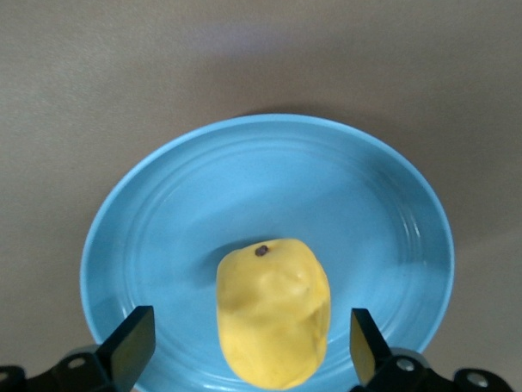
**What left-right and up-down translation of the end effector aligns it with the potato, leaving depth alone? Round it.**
right: 1cm and up: 1cm

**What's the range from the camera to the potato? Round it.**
roughly 15cm

